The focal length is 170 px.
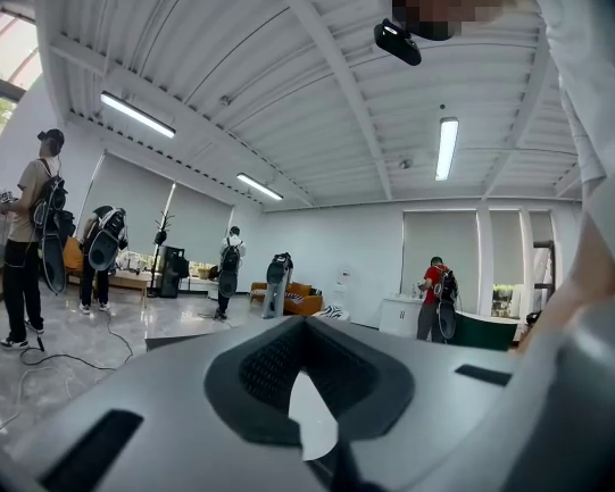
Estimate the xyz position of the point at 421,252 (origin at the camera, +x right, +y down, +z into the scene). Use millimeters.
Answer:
(2247, 156, 3069)

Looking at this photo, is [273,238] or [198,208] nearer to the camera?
[198,208]

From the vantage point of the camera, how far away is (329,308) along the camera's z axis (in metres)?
2.727

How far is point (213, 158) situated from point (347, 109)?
2613mm

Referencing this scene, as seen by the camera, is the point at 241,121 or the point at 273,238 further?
the point at 273,238

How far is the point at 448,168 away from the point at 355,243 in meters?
2.306

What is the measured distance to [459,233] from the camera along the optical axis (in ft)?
8.959

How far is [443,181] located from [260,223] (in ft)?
15.657

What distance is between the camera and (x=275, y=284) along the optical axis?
9.924 ft

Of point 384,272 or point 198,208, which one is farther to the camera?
point 198,208

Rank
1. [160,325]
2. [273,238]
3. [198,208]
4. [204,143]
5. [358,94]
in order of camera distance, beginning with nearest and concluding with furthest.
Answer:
1. [358,94]
2. [160,325]
3. [204,143]
4. [198,208]
5. [273,238]

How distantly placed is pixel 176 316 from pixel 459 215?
5350 millimetres

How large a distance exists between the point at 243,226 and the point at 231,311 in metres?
2.555

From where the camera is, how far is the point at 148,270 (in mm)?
2862

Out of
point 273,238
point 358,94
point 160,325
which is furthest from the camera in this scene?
point 273,238

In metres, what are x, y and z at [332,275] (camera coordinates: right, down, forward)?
(0.560, 0.665, 3.812)

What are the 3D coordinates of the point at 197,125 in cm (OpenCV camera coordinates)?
(-149.5, -162.6, 176.2)

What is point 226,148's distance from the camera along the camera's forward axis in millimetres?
2262

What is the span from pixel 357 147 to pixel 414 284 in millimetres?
2684

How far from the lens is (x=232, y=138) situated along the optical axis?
7.156ft

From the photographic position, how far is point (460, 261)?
2665 millimetres

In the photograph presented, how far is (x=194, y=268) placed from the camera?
150.90 inches

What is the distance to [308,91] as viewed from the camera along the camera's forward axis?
4.565ft
